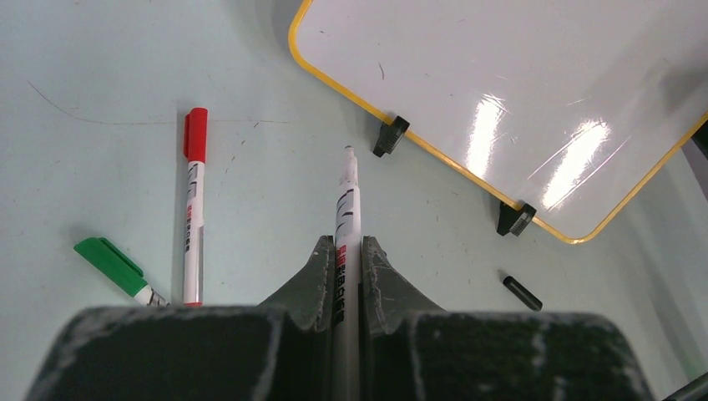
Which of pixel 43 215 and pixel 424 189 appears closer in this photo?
pixel 43 215

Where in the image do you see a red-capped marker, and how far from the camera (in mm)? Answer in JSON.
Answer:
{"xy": [194, 209], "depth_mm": 230}

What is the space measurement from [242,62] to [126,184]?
0.133m

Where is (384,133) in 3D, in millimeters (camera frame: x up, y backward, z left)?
(58, -309, -24)

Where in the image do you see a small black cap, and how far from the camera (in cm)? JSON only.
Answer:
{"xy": [523, 293], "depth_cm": 33.7}

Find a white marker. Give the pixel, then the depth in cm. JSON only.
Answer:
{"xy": [346, 192], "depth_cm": 14.2}

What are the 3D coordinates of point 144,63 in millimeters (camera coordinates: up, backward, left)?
(99, -255, 153)

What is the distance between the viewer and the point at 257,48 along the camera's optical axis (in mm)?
302

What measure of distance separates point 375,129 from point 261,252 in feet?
0.503

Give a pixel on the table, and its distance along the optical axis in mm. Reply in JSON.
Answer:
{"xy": [83, 67], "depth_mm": 237}

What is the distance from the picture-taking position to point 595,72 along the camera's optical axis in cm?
30.1

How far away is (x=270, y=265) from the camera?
248 millimetres

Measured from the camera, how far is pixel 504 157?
328mm

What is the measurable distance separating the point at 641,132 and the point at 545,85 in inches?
4.02

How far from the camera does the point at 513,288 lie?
0.335 meters

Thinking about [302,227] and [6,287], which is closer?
[6,287]

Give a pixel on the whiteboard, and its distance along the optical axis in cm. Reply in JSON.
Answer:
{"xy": [501, 83], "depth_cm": 30.8}

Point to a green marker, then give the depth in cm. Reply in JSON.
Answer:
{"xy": [113, 266], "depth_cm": 20.1}

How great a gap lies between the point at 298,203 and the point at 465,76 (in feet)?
0.589

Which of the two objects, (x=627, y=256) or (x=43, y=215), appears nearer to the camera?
(x=43, y=215)

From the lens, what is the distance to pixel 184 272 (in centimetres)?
21.9

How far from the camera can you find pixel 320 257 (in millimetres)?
116

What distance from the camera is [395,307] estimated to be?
3.06 inches
